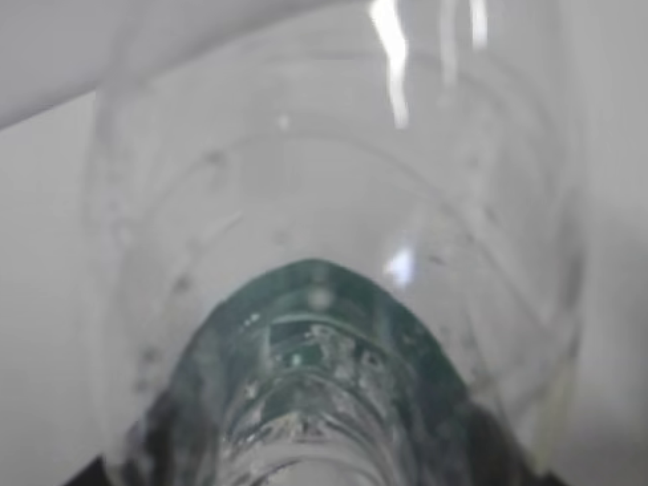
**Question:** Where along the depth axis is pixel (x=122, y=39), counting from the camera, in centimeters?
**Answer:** 37.5

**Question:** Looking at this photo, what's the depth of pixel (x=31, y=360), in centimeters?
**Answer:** 29.8

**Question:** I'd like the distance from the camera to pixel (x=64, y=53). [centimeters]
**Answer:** 36.1

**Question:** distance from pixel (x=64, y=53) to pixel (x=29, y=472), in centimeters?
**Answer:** 22.1

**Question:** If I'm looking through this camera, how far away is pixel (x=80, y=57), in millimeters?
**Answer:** 369

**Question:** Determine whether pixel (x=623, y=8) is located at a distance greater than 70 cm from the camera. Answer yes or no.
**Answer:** No

